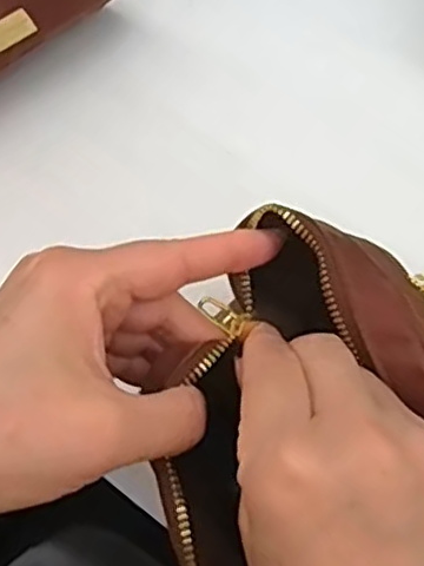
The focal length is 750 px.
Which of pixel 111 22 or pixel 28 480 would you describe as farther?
pixel 111 22

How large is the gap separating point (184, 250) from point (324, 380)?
2.74 inches

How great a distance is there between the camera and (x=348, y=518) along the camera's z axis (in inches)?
7.97

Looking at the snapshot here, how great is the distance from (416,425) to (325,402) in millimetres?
26

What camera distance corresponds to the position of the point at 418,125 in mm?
495

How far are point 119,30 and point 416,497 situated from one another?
14.68 inches

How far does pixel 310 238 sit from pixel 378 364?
49 mm

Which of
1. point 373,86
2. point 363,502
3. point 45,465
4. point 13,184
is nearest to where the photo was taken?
point 363,502

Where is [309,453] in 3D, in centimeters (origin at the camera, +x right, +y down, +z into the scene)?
(2.6, 4.5, 20.4)

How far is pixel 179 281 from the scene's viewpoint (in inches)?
10.51

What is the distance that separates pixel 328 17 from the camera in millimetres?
527

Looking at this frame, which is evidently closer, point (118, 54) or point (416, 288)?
point (416, 288)

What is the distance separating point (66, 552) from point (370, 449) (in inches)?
15.19

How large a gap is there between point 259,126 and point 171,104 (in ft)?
0.197

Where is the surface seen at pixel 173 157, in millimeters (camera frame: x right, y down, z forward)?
(-24, -80, 471)

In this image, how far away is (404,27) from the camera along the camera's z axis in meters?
0.531

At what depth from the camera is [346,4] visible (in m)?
0.537

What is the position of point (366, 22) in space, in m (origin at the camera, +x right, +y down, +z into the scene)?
(0.113, -0.190, 0.531)

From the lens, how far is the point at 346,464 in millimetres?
203

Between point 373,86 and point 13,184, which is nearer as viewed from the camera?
point 13,184

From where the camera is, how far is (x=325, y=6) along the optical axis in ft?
1.746

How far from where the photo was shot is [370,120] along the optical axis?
49.5 centimetres

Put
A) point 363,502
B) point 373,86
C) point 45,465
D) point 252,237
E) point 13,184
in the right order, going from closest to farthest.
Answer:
point 363,502, point 45,465, point 252,237, point 13,184, point 373,86
